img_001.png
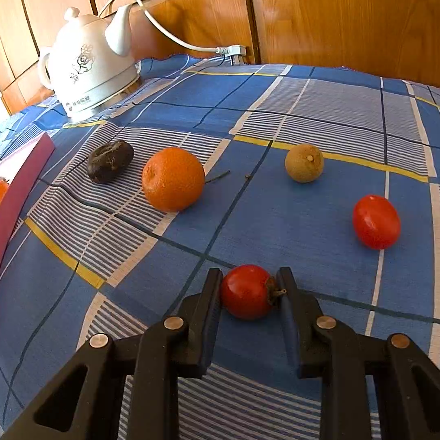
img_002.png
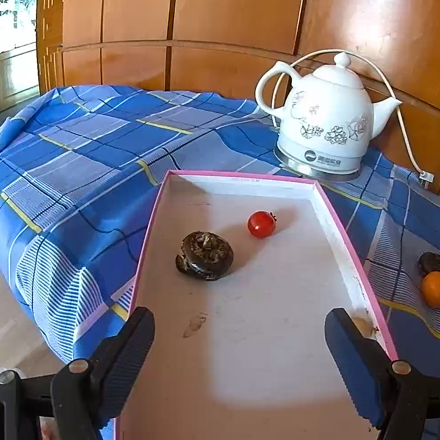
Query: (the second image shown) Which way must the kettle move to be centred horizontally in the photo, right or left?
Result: left
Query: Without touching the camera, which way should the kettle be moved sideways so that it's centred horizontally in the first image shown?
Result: right
